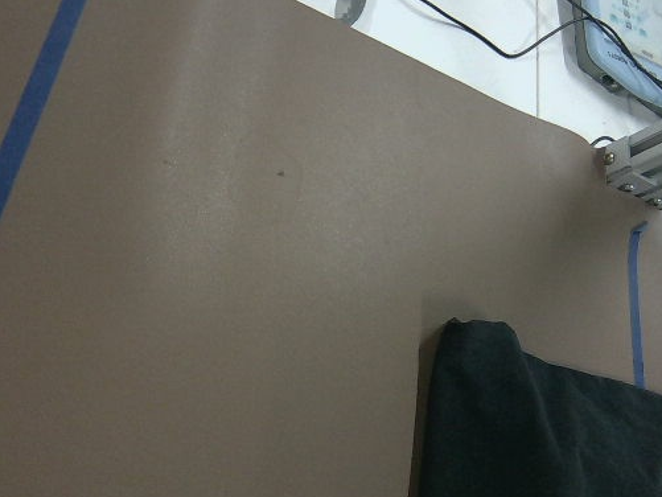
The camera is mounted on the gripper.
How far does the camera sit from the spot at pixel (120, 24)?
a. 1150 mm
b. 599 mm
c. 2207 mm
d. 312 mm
d
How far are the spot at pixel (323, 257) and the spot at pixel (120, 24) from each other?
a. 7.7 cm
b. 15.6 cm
b
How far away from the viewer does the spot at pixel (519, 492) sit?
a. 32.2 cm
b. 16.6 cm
a
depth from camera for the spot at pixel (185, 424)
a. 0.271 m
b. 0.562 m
a
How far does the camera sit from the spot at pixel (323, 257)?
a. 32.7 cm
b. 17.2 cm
a
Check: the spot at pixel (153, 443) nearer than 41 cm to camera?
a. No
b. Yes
b
